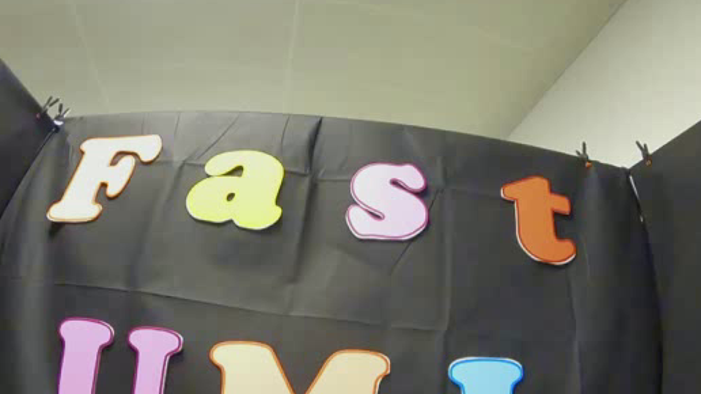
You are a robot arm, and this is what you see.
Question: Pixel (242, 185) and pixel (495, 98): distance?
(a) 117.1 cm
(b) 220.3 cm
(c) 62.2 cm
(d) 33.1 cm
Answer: b

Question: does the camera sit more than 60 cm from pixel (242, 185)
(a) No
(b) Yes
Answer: b

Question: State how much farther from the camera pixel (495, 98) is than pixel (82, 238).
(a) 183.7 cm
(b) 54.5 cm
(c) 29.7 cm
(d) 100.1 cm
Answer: a

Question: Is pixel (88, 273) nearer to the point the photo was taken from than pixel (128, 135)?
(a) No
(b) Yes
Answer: b

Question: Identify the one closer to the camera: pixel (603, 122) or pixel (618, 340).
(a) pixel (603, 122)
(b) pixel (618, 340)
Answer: b

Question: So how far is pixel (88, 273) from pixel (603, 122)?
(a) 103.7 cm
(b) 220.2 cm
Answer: b

